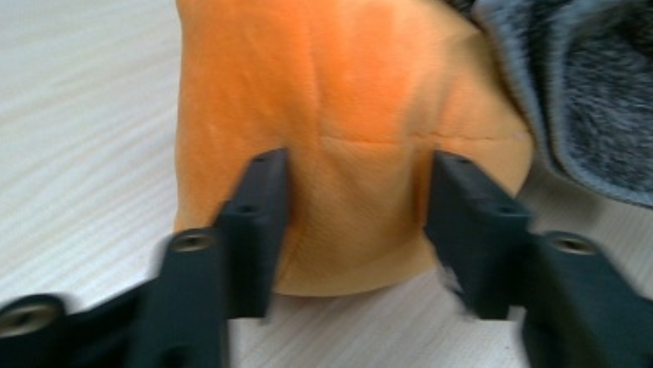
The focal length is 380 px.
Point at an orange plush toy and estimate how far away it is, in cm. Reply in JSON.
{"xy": [340, 70], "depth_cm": 9.3}
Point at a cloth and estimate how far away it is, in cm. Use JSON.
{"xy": [582, 96], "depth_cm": 14.1}
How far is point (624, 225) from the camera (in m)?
0.190
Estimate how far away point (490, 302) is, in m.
0.072
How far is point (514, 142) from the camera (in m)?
0.106
